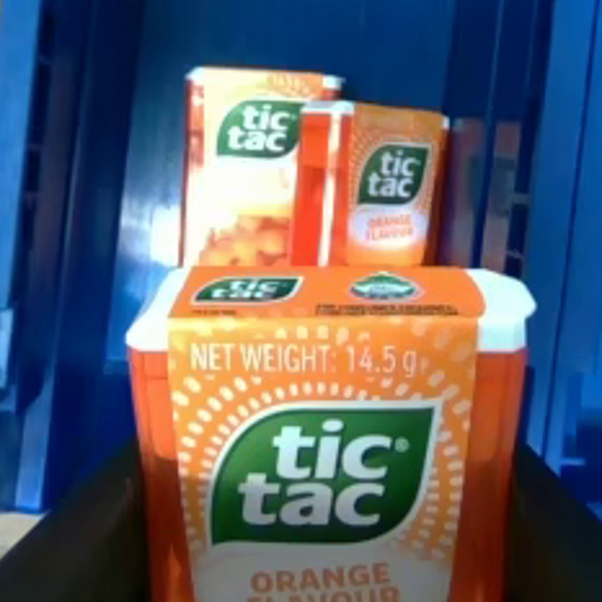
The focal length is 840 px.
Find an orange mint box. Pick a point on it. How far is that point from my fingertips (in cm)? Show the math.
Where the fingertips would meet: pixel (312, 490), depth ≈ 9.6 cm
Orange mint box: pixel (324, 375), depth ≈ 7.5 cm
Forward = object depth - fingertip depth = 7.5 - 9.6 = -2.1 cm
Right of the fingertips ≈ 0.1 cm
Down from the fingertips ≈ -1.8 cm
Straight-line distance = √(forward² + right² + down²) = √((-2.1)² + 0.1² + (-1.8)²) = 2.8 cm
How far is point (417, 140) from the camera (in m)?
0.20
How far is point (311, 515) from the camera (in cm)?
7.8
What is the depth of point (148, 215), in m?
0.22
